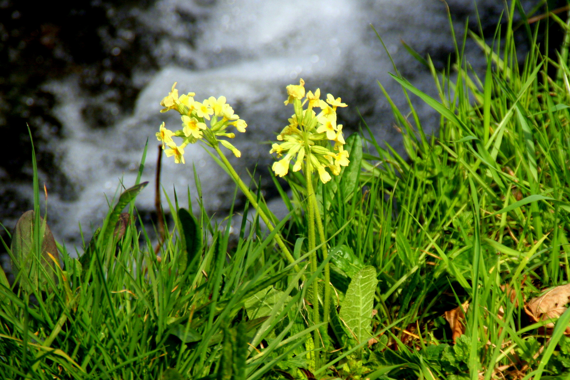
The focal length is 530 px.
What is the length of the green flower stem at column 311, row 243 at its widest or tallest, whichever is longer?
138 millimeters
Any idea how wide the green flower stem at column 311, row 243 is?
3 millimeters
Can you see whether the green flower stem at column 311, row 243 or the dry brown leaf at column 457, row 320 is farther from the camera?
the dry brown leaf
Tell me the distance between the dry brown leaf at column 457, row 320 and the green flower stem at column 311, row 243.
139 millimeters
